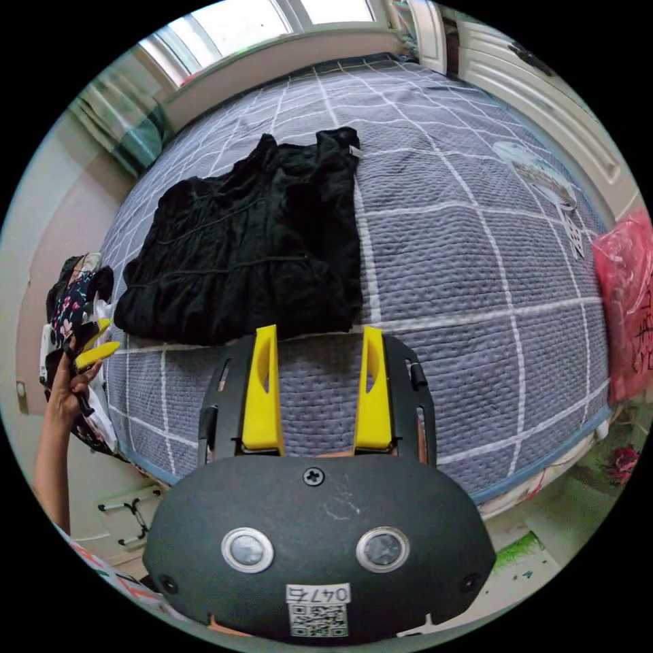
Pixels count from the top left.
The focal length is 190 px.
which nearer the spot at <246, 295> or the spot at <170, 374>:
the spot at <246, 295>
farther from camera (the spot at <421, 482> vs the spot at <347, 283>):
the spot at <347, 283>
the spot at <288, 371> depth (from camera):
180 millimeters
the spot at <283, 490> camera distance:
41 millimeters
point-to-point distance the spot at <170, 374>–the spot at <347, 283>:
278 millimeters
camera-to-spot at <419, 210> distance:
180 millimeters
